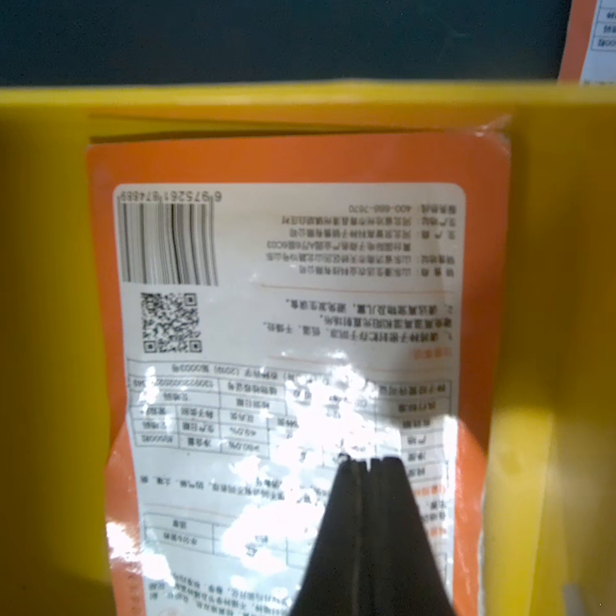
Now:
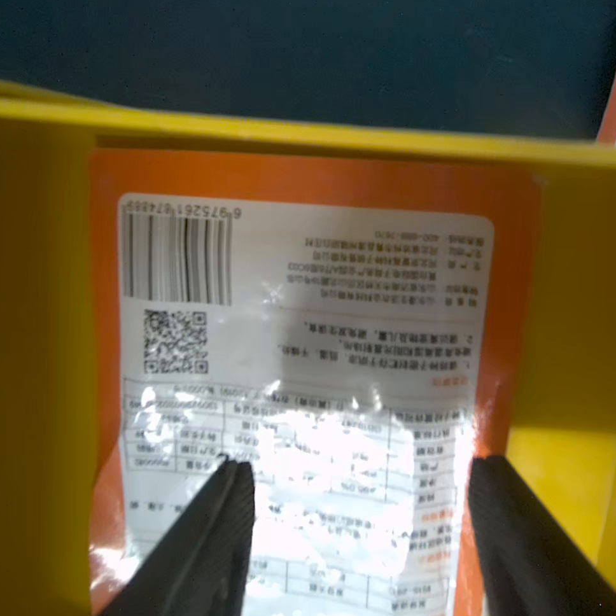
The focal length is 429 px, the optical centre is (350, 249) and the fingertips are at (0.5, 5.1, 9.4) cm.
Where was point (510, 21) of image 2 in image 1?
out of view
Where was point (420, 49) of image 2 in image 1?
[375, 32]
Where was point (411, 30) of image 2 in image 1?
[365, 14]
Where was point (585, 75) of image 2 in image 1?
[539, 45]
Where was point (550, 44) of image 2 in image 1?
[500, 14]
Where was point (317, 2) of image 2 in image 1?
out of view
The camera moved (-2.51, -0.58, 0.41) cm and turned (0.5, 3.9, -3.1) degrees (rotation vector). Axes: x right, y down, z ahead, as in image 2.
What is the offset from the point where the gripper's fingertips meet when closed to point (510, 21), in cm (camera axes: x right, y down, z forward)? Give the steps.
Match in image 1: out of view, so can't triangulate
Estimated depth ≈ 16.1 cm
Right of the camera ≈ 6.0 cm
Down from the camera ≈ -8.0 cm
Offset = (right, down, depth) - fingertips = (6.0, -8.0, 16.1) - (0.5, 5.1, 9.4) = (5.5, -13.1, 6.7) cm
Between the fingers? no
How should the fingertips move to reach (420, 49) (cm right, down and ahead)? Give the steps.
Match in image 1: (375, 32)
Lens distortion: small
Without the rotation = (375, 32) rotated by (-0.5, -3.9, 3.1) degrees = (357, 38)
Shift in x = 357 - 420 = -63 px
Pixels from centre = 357 - 350 = 7 px
Depth = (focal length × move right - pixels from centre × move ahead) / shift = (429 × (-2.51) - 7 × 0.41) / (-63) = (-1076.79 - 2.87) / (-63) = -1079.66 / (-63) = 17.1 cm
Right of the camera ≈ 2.8 cm
Down from the camera ≈ -7.4 cm
Offset = (right, down, depth) - fingertips = (2.8, -7.4, 17.1) - (0.5, 5.1, 9.4) = (2.3, -12.5, 7.7) cm
Between the fingers? no
